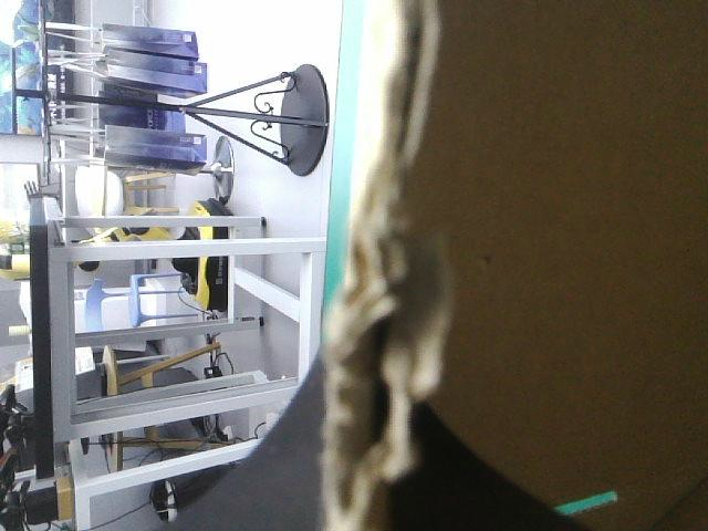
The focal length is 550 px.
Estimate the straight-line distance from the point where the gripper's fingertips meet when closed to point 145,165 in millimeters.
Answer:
3674

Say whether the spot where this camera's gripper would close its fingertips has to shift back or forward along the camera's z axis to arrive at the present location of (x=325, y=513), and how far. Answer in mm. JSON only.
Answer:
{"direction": "back", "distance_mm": 58}

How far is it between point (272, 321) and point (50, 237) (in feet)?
5.261

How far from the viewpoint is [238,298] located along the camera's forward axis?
379.6 cm

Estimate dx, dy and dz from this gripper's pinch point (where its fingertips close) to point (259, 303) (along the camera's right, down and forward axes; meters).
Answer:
(-0.593, 0.398, 3.455)

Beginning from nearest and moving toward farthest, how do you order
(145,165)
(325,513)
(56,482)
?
1. (325,513)
2. (56,482)
3. (145,165)

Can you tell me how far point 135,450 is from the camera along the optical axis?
3446mm

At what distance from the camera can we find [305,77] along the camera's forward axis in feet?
11.087

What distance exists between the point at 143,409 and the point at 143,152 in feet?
6.034

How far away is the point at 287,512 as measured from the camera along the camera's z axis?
2.41 inches

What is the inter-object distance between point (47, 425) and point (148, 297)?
3117 millimetres

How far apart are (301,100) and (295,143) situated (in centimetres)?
26.9

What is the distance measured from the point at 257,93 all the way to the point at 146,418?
2.285 meters

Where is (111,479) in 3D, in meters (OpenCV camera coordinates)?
(-0.862, 0.873, 1.996)

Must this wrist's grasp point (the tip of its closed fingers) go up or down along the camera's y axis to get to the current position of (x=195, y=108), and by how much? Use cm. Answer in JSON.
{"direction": "up", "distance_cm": 86.4}

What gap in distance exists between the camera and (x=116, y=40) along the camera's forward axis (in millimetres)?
3327

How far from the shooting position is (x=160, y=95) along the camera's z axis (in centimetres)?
352.8

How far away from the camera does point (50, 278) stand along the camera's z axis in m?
1.973

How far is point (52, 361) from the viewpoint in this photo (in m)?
1.921

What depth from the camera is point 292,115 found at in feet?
11.504

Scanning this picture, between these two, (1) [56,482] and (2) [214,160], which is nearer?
(1) [56,482]

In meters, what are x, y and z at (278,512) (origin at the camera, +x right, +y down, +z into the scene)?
(-0.008, 0.031, 0.061)

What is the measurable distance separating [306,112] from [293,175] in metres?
0.405

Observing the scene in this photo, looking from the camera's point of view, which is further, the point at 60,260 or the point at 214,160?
the point at 214,160

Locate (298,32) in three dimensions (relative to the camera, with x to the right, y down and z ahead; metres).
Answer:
(-0.312, -1.239, 3.309)

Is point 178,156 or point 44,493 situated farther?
point 178,156

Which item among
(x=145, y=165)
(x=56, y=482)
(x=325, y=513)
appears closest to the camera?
(x=325, y=513)
